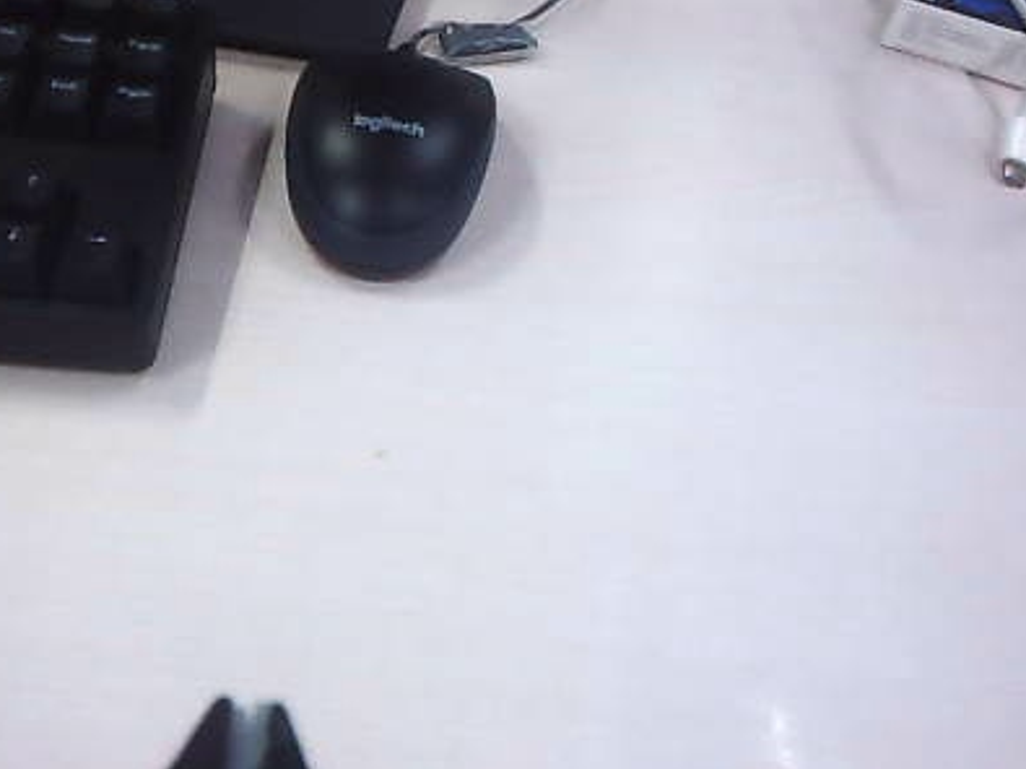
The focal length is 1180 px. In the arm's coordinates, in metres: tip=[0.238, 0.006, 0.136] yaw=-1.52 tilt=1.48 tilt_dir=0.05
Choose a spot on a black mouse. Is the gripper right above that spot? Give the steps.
Black mouse: at (390, 157)
Spot straight below the gripper: below the image
Error right in the image: about 0.019 m
Error up in the image: about 0.224 m
Image right, in the arm's axes = (cos(yaw), sin(yaw)) = (cos(-1.52), sin(-1.52)) = (0.051, -0.999)
Image up, in the arm's axes = (-sin(yaw), cos(yaw)) = (0.999, 0.051)
Move = error right * image right + error up * image up = 0.019 * (0.051, -0.999) + 0.224 * (0.999, 0.051) = (0.225, -0.008) m
Goal = tip + move = (0.238, 0.006) + (0.225, -0.008) = (0.463, -0.002) m
Distance to move = sqrt(0.225^2 + (-0.008)^2) = 0.225 m
Lined up (within 0.02 m)? 0.225 >= 0.02, so no
